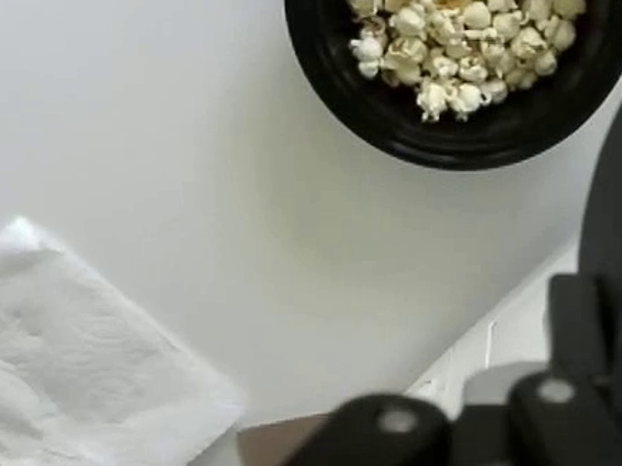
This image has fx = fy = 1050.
estimated depth of the point at (320, 30): 56 cm
the point at (207, 408) to the point at (49, 37) straight line: 24 cm
3D distance between the point at (417, 231) and the point at (149, 33): 19 cm
measured distance the point at (318, 412) to the point at (524, 174): 21 cm
the point at (207, 408) z-depth: 69 cm
